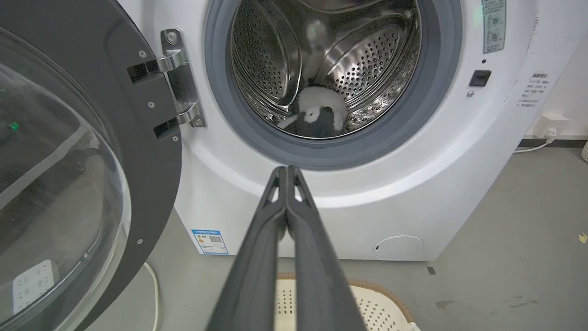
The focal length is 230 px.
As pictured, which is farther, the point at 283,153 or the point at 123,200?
the point at 283,153

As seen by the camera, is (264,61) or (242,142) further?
(264,61)

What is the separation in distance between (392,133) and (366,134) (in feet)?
0.179

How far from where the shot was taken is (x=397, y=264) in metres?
0.580

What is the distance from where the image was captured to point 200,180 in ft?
1.374

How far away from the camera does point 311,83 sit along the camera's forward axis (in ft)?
2.270

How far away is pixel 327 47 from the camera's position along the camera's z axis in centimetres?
63.3

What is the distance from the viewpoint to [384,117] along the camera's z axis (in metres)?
0.398

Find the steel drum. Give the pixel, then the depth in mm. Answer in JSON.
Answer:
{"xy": [367, 64], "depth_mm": 650}

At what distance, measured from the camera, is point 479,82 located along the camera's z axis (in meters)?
0.295

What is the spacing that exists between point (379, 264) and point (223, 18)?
630mm

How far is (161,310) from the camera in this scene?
1.694 ft

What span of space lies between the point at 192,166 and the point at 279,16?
46.5cm

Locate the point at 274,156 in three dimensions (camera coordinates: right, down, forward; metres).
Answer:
(-0.029, -0.006, 0.398)

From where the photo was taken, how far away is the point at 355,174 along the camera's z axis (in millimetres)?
412

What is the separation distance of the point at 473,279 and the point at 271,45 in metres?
0.821

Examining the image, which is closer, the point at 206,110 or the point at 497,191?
the point at 206,110

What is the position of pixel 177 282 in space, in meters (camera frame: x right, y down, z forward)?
(-0.291, 0.316, 0.567)
